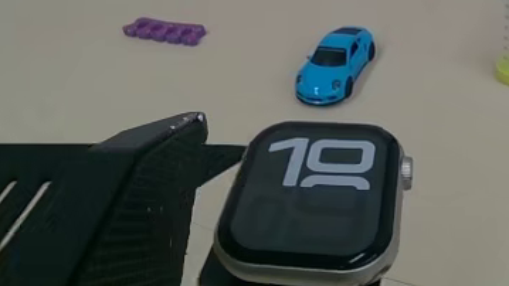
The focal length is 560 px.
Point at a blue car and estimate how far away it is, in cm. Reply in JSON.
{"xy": [326, 79], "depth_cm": 44.6}
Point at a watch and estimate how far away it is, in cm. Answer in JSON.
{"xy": [311, 218], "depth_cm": 10.1}
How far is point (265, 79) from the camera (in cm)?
49.3
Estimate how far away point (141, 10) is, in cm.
64.6
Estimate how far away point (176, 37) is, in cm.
57.3
